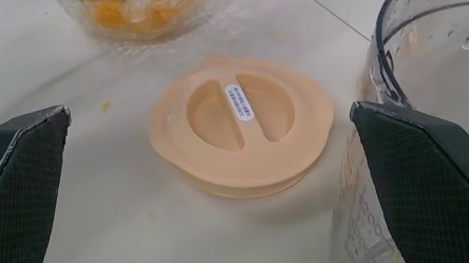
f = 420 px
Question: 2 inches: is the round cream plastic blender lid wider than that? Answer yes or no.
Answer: Yes

